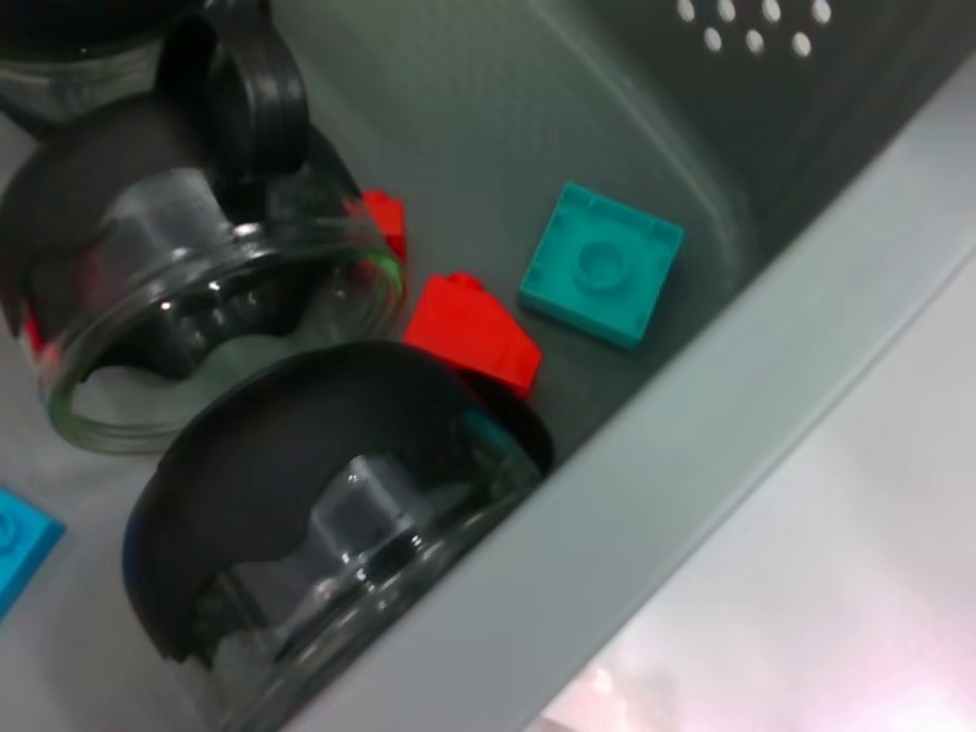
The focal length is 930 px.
> How much is the width of the teal block? Report lengths in mm.
32mm
> Which sits in front relative to the camera, the storage bin or the teal block?
The storage bin
